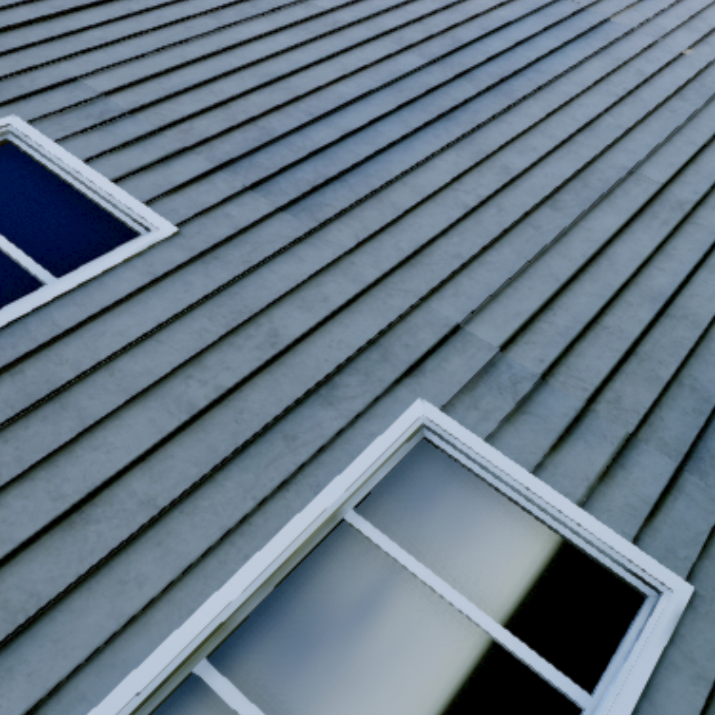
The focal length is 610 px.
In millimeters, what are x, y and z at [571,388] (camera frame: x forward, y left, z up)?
(2807, -1037, -155)

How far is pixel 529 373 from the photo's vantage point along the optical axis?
2861 mm

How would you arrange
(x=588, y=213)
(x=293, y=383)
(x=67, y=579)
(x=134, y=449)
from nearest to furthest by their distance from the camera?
(x=67, y=579) < (x=134, y=449) < (x=293, y=383) < (x=588, y=213)

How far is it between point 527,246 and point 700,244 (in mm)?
1122

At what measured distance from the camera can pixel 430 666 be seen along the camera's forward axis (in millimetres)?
2050

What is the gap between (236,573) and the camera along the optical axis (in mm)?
2227

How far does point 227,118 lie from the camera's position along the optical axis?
415 cm

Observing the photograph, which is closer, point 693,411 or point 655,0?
point 693,411

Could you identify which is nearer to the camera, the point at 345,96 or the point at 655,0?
the point at 345,96

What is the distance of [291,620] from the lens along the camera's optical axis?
7.12 ft

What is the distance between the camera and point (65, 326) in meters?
3.00

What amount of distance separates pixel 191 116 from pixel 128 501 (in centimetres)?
266

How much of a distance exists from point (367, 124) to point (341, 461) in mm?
2571

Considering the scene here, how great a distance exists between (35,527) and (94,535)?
0.67 feet

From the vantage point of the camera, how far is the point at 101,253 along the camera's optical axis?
3.40 m

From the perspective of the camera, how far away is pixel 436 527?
2.40m

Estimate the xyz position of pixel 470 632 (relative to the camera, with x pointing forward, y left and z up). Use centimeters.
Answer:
(212, -42, -102)

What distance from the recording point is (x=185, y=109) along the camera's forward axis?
165 inches

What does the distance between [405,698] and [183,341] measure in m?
1.83

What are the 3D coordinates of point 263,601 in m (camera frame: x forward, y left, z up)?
(2.22, 0.33, -0.90)

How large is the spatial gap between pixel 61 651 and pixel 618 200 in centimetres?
372

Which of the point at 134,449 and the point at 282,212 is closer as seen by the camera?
the point at 134,449

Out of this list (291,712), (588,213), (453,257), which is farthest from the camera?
(588,213)
